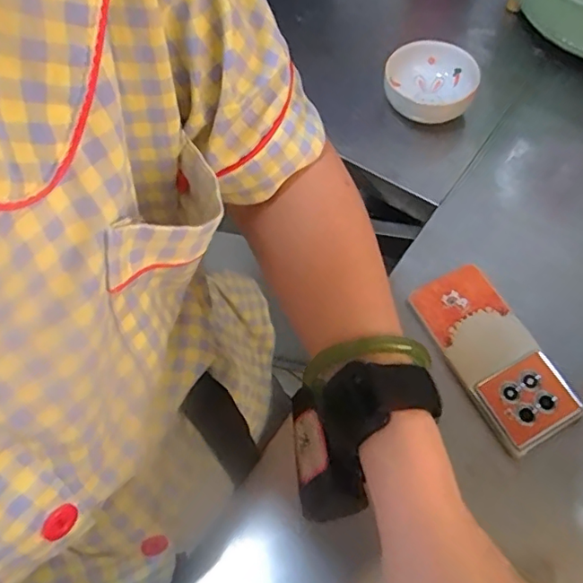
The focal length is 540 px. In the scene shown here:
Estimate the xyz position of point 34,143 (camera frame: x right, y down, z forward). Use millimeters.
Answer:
(-84, -49, 182)

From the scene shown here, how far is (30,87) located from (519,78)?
66.0 cm

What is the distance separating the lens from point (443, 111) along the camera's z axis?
55.8cm

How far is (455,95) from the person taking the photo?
592 millimetres

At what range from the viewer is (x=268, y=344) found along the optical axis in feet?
1.61

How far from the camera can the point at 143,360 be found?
27.0 cm

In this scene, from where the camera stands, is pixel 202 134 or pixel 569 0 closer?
pixel 202 134

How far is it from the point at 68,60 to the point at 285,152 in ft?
0.40

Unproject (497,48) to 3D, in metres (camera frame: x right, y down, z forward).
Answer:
(0.283, -0.333, 0.707)

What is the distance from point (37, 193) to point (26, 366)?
63 millimetres

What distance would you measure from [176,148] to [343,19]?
730 millimetres

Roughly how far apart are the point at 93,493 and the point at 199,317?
0.12m

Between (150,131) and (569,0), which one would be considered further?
(569,0)

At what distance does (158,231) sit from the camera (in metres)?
0.23

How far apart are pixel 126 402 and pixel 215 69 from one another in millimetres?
158

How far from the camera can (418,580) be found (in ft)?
0.76

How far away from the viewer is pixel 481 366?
1.490 ft

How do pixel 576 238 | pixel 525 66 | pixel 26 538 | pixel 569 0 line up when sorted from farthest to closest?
pixel 525 66 → pixel 576 238 → pixel 569 0 → pixel 26 538

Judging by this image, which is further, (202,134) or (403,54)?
(403,54)

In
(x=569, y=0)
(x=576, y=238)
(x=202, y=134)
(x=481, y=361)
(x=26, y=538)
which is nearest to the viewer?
(x=26, y=538)

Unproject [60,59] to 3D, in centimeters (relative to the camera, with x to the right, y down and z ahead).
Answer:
(-7.6, -7.6, 17.9)

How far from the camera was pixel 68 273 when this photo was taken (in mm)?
205

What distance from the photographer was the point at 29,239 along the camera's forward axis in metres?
0.19
